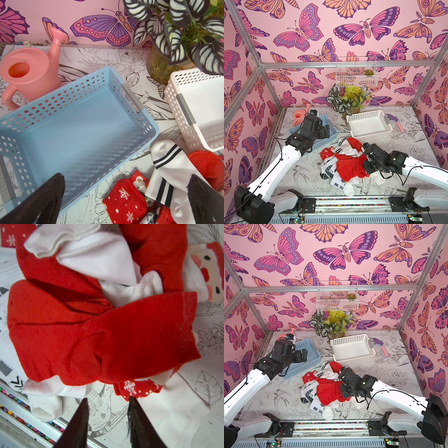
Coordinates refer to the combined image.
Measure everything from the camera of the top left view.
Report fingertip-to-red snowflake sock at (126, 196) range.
21.9 cm
